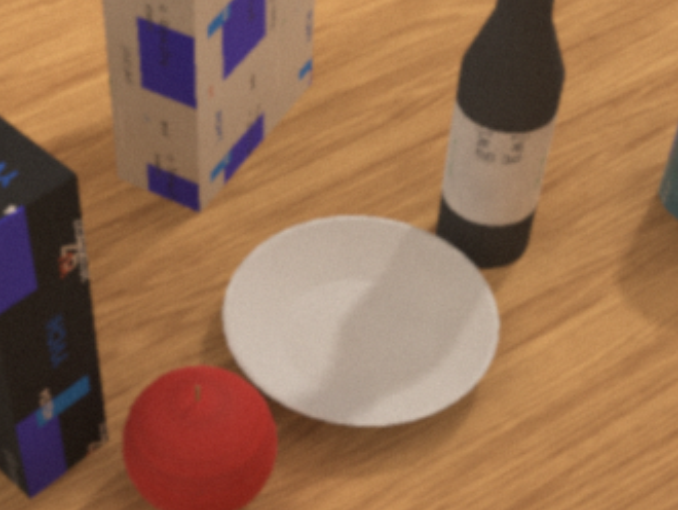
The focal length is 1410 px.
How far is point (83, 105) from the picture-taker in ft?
3.248

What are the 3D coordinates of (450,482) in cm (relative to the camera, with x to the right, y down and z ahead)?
(6.2, 12.7, 79.0)

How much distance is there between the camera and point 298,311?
2.836 feet

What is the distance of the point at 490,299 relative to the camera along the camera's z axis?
85.2cm

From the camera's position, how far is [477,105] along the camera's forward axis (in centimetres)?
81.3

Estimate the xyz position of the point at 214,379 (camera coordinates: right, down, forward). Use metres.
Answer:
(-0.065, 0.065, 0.736)

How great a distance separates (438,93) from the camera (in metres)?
1.017

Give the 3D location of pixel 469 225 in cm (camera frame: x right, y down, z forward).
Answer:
(8.0, -1.8, 87.8)

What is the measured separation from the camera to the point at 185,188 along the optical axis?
35.92 inches

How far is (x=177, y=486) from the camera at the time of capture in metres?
0.715

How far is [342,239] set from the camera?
2.919 ft

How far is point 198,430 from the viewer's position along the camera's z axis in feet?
2.341

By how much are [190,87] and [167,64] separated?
0.019 meters
